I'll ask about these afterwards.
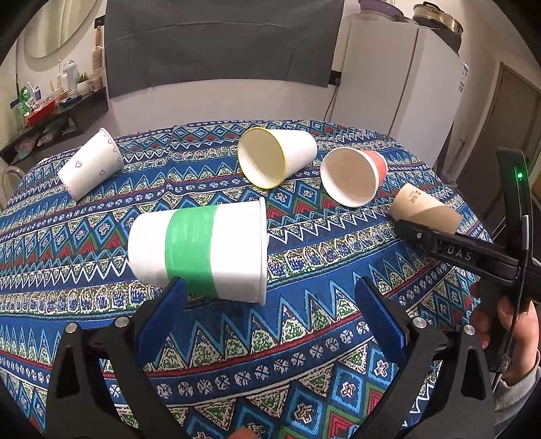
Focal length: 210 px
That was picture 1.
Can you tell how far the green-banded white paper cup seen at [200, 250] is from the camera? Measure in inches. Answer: 4.4
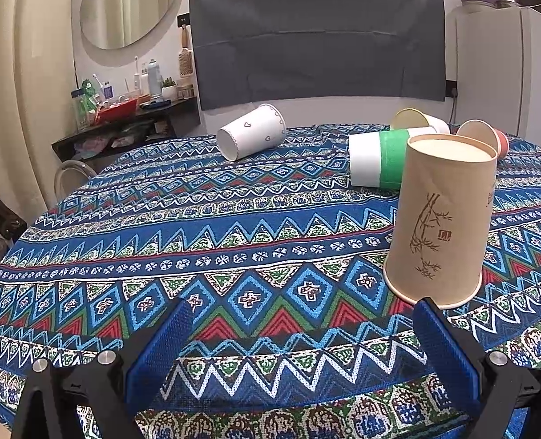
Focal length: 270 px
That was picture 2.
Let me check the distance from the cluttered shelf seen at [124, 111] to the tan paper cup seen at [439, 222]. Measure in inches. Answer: 46.5
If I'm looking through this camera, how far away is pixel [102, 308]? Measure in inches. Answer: 6.4
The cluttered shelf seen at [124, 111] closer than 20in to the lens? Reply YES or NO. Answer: NO
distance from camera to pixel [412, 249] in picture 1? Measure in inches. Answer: 8.4
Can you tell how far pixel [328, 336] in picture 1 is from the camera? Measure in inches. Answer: 5.5
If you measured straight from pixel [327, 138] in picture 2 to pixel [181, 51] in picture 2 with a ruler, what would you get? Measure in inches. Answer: 38.8
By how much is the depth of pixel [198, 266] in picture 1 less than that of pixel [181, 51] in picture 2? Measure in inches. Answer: 36.0
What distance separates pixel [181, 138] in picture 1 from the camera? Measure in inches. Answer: 12.7
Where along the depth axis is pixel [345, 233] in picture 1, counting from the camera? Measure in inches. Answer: 8.5
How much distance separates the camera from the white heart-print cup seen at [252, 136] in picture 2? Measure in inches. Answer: 15.2
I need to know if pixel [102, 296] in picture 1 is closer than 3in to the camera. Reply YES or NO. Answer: NO
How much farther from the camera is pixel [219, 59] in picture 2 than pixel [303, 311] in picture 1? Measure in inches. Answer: 35.1
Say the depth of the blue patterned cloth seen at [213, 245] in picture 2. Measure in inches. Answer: 8.6
